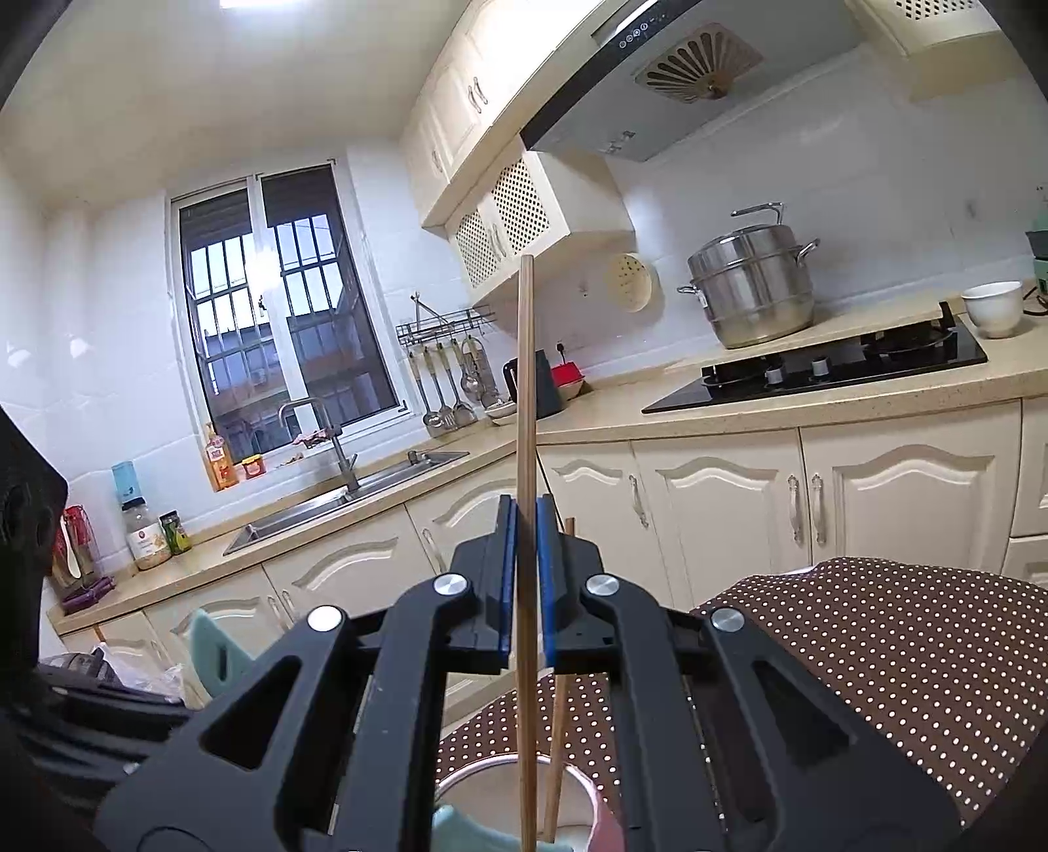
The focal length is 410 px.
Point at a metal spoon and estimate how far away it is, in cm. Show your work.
Location: (445, 412)
Opposite edges: (422, 354), (452, 429)
Apparent span = √((452 - 422)² + (429 - 354)²) = 81 px
Physical span ≈ 34.5 cm
Depth = focal length × physical span / apparent span = 410 × 34.5 / 81 = 174.6 cm
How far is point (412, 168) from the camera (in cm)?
162.0
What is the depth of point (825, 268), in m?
0.829
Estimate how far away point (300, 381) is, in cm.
146.6
